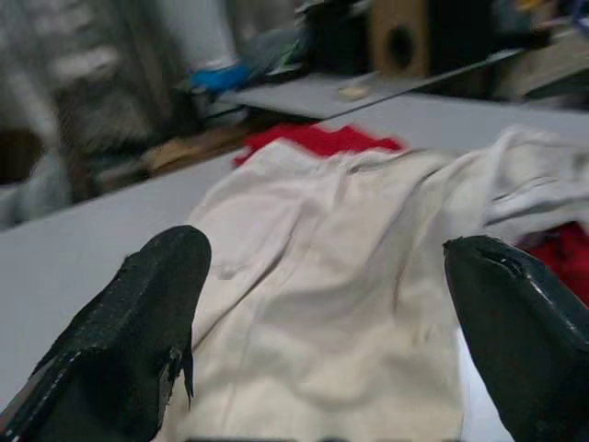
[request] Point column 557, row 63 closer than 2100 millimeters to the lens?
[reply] yes
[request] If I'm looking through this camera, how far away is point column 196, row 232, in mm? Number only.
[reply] 96
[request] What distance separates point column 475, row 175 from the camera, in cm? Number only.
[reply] 34.8
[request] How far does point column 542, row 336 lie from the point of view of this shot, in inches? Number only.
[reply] 2.5
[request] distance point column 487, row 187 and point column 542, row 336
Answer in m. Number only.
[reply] 0.299
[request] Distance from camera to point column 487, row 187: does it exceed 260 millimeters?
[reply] yes
